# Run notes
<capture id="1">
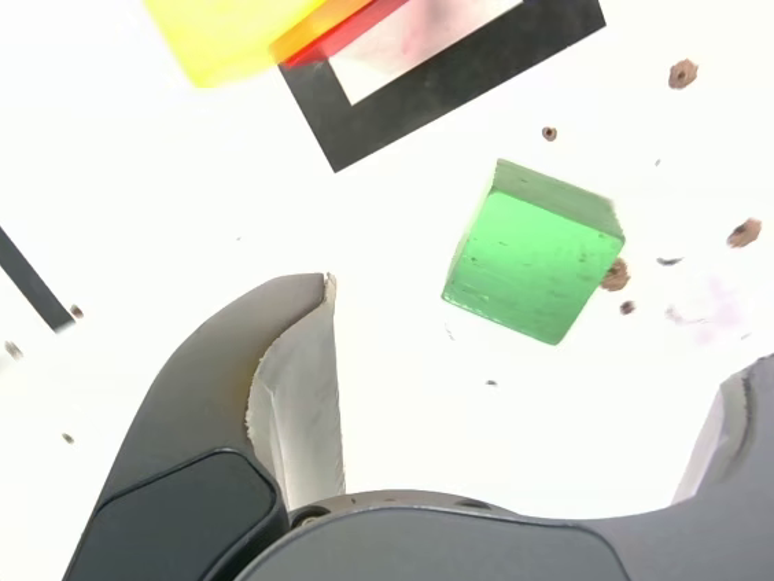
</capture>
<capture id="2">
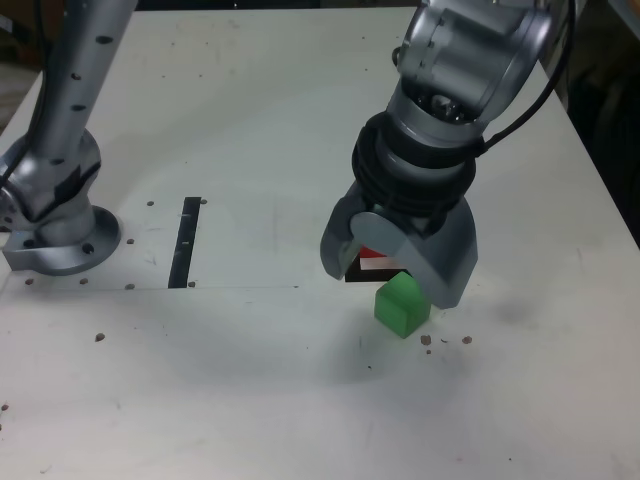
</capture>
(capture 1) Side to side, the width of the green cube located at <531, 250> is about 4.1 cm.
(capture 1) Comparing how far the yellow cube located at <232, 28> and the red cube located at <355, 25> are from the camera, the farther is the red cube.
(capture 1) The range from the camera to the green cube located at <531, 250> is 15.3 cm.
